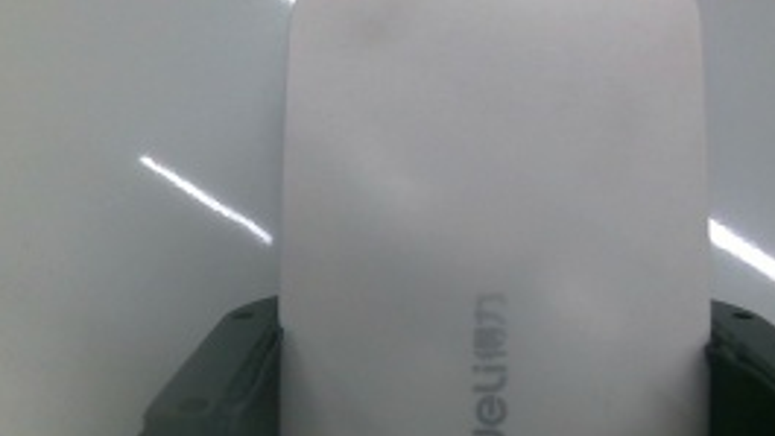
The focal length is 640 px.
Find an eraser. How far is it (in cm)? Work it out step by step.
Position in the image: (495, 288)
Endpoints: (282, 297), (709, 306)
Size in the image = √((709 − 282)² + (306 − 297)²) = 427 px
Physical size ≈ 6.0 cm
Distance from the camera = focal length × physical size / size in the image = 640 × 6.0 / 427 = 9.0 cm
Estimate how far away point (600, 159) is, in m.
0.090
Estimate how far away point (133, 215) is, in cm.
12.1
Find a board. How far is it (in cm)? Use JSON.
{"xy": [27, 138], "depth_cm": 12.3}
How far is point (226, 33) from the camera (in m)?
0.120
